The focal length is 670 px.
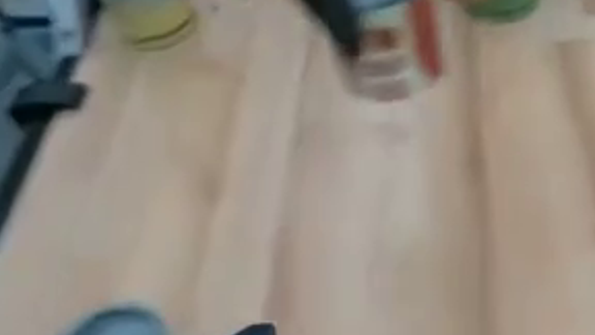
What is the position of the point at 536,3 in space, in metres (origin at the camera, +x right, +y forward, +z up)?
(0.199, 0.550, 0.137)

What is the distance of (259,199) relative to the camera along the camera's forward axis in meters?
0.474

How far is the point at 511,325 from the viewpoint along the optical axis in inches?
14.53

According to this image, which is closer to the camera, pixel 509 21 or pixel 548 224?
pixel 548 224

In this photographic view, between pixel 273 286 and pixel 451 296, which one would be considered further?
pixel 273 286

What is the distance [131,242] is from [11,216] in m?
0.098

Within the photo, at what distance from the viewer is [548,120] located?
46.7 cm

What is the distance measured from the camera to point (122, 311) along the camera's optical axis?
36.3cm

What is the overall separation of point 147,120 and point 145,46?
0.304 feet

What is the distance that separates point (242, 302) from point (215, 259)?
0.040 meters

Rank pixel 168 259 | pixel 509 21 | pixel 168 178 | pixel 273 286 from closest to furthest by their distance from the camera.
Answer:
pixel 273 286, pixel 168 259, pixel 168 178, pixel 509 21

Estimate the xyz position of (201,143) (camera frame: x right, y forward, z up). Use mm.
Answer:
(-68, 524, 16)

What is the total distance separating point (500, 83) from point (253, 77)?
0.197 m

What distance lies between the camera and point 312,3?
1.032ft

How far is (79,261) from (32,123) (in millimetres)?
159

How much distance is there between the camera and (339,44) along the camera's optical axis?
33.0cm

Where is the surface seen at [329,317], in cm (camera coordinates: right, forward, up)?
(2.0, 40.0, -9.0)

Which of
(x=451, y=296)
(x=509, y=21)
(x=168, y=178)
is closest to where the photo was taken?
(x=451, y=296)

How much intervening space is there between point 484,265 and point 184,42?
33.8 cm

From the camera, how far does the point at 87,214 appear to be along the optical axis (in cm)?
49.8

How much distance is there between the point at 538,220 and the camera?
1.356 feet

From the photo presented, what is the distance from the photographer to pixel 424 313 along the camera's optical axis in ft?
1.270

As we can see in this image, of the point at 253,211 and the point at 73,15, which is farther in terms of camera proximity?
the point at 73,15
